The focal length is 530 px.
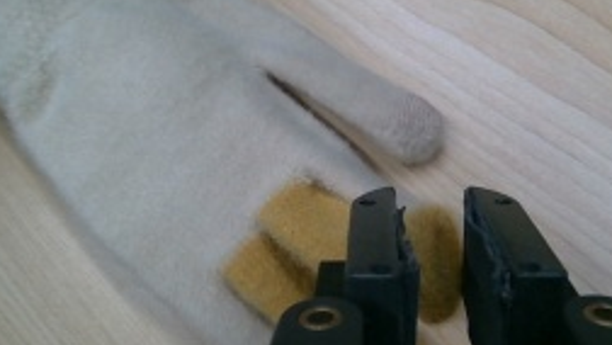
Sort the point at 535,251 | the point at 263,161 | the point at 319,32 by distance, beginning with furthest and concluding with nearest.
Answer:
the point at 319,32, the point at 263,161, the point at 535,251

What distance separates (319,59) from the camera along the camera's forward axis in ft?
0.57

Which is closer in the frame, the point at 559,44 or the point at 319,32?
the point at 559,44

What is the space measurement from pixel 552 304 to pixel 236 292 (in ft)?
0.31

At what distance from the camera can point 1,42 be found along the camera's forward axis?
0.18 m

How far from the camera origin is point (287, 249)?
13.2cm

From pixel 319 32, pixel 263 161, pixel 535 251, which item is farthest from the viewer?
pixel 319 32

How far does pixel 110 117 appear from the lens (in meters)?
0.17

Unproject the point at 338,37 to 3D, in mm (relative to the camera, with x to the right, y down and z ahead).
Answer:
(12, -48, 191)

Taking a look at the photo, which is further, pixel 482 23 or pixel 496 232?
pixel 482 23

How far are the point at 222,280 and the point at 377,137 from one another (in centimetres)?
6.3

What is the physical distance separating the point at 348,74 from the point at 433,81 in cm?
3.0

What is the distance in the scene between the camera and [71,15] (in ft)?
0.60

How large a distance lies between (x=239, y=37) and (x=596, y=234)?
129 mm

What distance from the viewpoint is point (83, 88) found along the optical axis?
0.18m

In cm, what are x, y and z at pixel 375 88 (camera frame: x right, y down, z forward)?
(2.2, -2.6, 16.7)

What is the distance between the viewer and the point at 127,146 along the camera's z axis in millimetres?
168

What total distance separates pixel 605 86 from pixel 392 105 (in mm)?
71

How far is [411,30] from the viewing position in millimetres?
185

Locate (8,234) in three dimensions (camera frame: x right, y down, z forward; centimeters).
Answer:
(-10.0, 2.2, 19.7)

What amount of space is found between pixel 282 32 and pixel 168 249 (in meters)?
0.08

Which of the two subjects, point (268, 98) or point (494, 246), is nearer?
point (494, 246)

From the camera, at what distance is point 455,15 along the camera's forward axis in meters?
0.18
